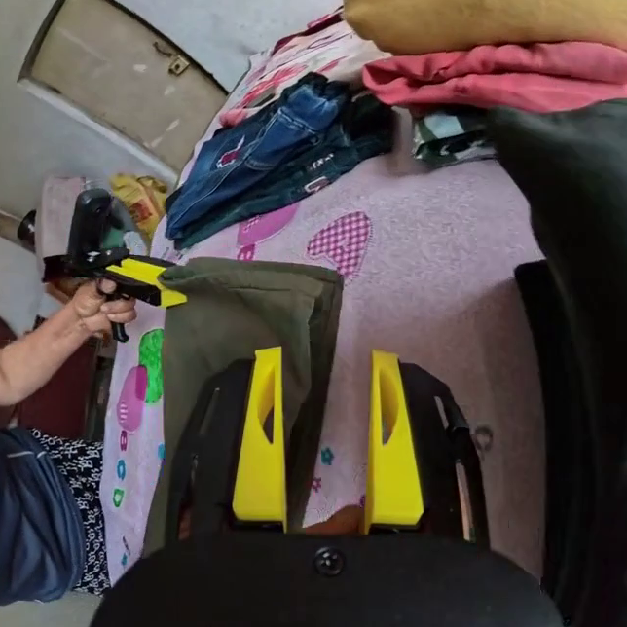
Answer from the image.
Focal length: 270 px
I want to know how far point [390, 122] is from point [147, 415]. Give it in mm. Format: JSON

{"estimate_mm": 724}

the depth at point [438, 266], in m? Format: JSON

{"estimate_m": 0.285}

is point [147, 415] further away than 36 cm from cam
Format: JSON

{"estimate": true}

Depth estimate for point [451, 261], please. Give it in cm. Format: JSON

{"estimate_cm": 27.9}

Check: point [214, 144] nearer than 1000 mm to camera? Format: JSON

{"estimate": true}

